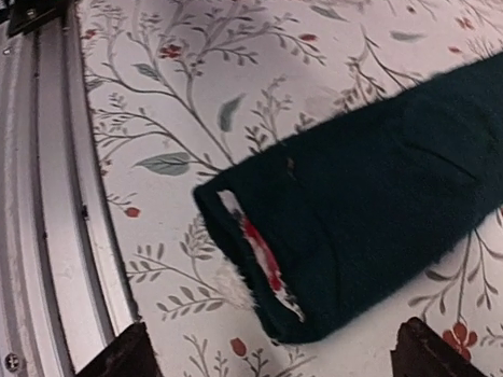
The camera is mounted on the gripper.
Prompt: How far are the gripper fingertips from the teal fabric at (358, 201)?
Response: Approximately 3.1 in

